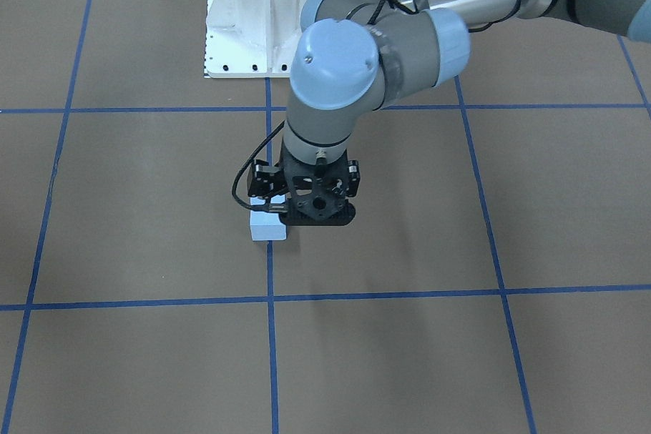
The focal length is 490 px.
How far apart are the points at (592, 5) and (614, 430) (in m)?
0.633
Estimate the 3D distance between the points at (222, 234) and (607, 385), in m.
0.689
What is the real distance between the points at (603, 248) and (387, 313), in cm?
42.9
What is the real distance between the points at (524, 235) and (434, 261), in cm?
18.4
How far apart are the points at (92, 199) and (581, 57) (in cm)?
107.1
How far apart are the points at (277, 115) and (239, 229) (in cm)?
26.1
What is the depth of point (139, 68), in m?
1.021
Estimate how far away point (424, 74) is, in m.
0.490
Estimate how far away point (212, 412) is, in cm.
75.5
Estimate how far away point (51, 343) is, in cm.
78.6
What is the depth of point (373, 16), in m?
0.519
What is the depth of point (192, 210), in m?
0.890
